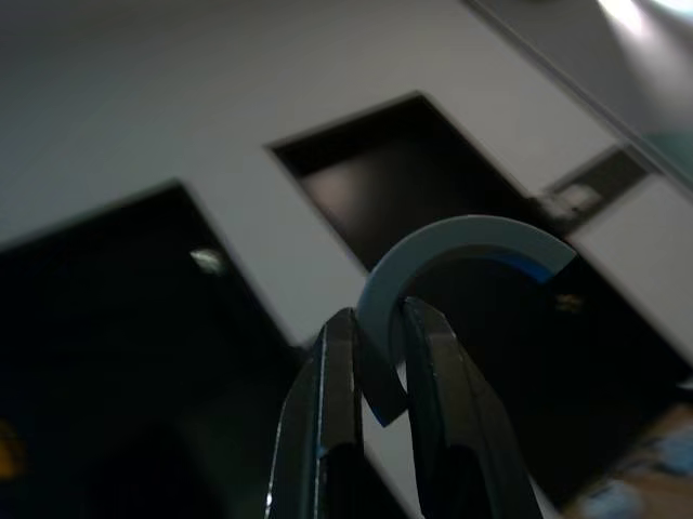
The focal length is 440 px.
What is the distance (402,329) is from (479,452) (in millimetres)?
38

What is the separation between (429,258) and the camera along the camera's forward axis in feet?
0.353

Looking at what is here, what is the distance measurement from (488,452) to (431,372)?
0.69 inches

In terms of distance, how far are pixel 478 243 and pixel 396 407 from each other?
44 millimetres

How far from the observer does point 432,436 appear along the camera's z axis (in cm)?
7.1

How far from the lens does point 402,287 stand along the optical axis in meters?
0.104

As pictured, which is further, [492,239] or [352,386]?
[492,239]

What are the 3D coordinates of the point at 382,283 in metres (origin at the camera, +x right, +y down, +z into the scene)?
(0.009, 0.006, 0.104)

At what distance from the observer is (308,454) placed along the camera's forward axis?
0.068m

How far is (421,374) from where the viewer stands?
83 millimetres

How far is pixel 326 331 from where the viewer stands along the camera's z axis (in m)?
0.090

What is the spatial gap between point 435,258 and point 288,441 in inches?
2.28

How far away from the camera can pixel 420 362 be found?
0.277 feet

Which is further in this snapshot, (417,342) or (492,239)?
(492,239)

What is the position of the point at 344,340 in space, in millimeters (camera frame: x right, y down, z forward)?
(0, 16, 87)

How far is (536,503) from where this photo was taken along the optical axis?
0.070 metres

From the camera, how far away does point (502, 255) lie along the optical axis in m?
0.116

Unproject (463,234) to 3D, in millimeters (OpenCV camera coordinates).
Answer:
(29, -6, 107)
